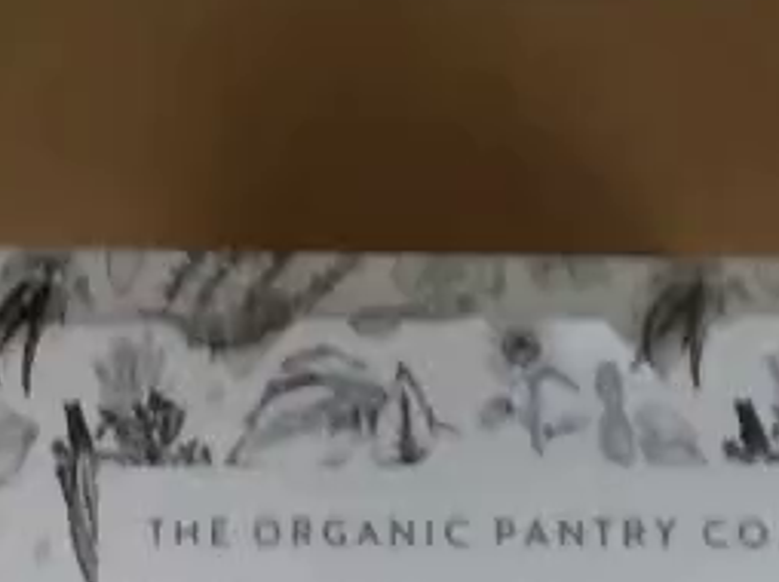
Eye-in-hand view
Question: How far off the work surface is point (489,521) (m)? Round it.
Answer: Its height is 0.19 metres.

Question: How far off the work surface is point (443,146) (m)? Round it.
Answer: It's 0.00 metres up.

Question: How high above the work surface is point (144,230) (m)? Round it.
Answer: It's 0.00 metres up.

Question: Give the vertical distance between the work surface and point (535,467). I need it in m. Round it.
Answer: Its height is 0.19 metres.

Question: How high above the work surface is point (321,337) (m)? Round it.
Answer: It's 0.19 metres up.

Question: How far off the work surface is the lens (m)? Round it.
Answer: The camera is at 0.38 metres.

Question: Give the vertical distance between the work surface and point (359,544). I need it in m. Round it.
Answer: It's 0.19 metres up.

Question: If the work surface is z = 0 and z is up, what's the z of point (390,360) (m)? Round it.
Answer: Its height is 0.19 metres.

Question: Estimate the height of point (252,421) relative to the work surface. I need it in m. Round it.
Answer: It's 0.19 metres up.

